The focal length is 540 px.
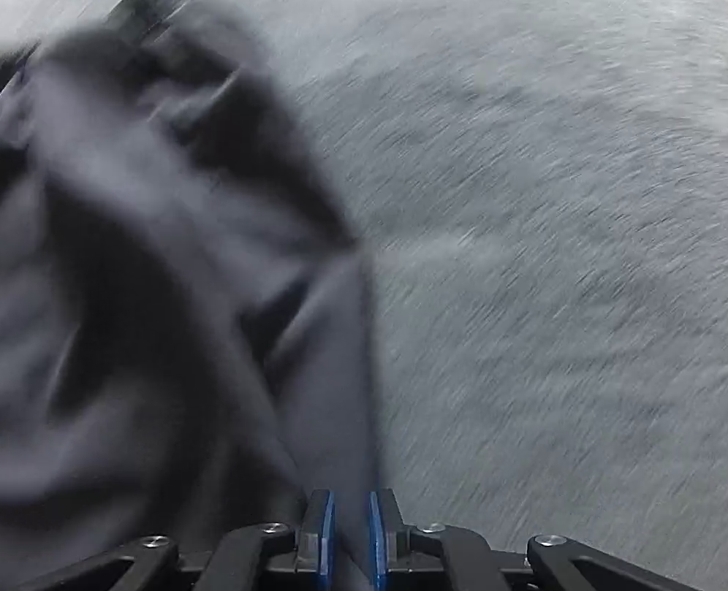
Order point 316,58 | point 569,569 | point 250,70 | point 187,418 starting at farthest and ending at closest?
point 316,58
point 250,70
point 187,418
point 569,569

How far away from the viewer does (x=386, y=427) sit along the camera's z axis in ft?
0.61

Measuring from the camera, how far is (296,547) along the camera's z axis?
0.09m

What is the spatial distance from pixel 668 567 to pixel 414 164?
0.20 m

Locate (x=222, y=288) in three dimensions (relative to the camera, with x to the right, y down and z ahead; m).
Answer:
(-0.050, -0.003, 0.190)

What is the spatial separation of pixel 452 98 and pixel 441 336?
13.2 cm

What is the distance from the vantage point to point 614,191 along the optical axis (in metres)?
0.24

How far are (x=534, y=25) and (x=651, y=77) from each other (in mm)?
78

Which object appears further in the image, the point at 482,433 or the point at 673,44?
the point at 673,44

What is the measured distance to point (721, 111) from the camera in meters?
0.28

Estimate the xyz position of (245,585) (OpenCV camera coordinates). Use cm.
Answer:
(-1.7, 4.1, 7.0)

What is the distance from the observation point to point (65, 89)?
0.693ft

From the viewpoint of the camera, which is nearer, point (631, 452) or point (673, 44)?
point (631, 452)

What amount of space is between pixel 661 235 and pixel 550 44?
0.14m

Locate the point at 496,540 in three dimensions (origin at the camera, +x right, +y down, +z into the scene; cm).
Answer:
(4.5, 8.1, 16.7)

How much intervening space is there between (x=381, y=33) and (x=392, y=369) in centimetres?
20.3

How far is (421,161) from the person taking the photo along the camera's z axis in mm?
243

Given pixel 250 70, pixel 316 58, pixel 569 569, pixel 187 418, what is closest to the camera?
pixel 569 569

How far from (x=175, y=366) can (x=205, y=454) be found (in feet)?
0.10

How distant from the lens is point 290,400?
17.9 centimetres

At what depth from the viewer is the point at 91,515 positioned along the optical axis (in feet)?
0.53

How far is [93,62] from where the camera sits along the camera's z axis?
0.22m

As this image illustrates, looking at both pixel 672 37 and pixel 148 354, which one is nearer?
pixel 148 354
